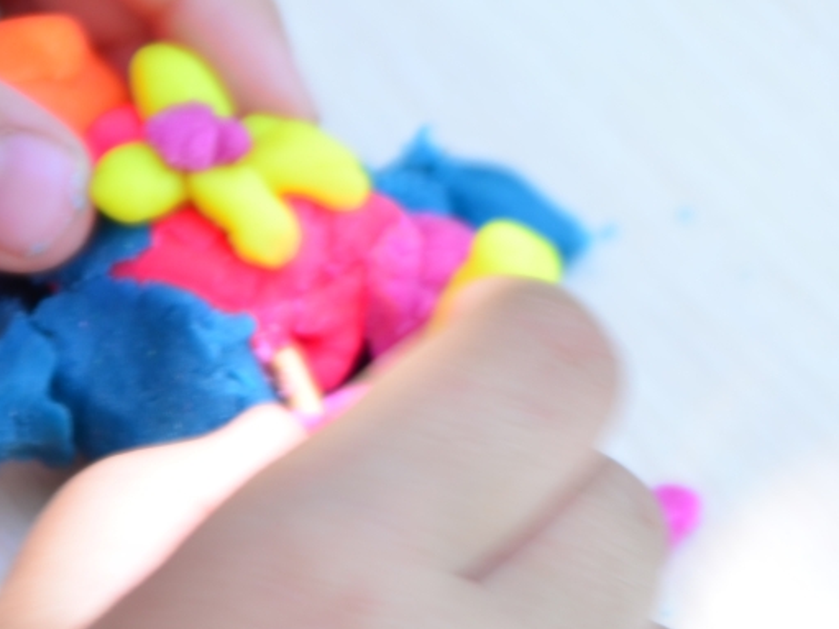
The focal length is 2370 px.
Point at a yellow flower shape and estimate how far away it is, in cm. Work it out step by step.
Position in the image: (222, 160)
Edge pixels: (135, 105), (358, 207)
Size in the image = sqrt((358 - 135)^2 + (207 - 105)^2) = 245 px
Actual size ≈ 2.3 cm
Distance from the camera = focal length * actual size / size in the image = 2370 * 2.3 / 245 = 22.2 cm
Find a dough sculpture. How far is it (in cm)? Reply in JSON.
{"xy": [191, 276], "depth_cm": 22.4}
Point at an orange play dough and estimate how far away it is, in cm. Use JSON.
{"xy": [48, 64], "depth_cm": 22.8}
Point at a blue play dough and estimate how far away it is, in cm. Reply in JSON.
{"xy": [58, 385], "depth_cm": 21.7}
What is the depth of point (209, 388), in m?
0.215
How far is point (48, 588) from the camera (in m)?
0.199
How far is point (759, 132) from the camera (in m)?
0.247
